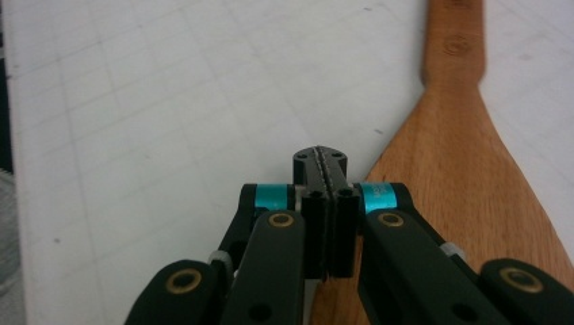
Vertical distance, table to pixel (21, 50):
0 mm
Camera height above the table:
104 mm
